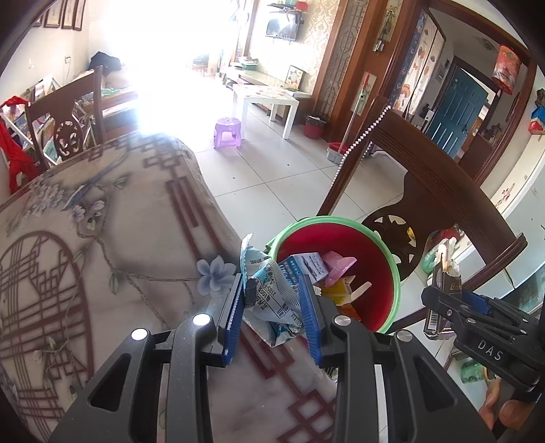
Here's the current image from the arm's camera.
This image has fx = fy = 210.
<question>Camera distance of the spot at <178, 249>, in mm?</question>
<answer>272</answer>
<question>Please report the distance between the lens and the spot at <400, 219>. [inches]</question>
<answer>14.8</answer>
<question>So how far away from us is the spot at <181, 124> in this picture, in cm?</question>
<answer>195.1</answer>
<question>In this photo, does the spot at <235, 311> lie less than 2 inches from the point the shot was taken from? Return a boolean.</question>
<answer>False</answer>
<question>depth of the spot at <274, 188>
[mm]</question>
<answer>1520</answer>
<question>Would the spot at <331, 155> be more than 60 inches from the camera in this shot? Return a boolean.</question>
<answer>True</answer>
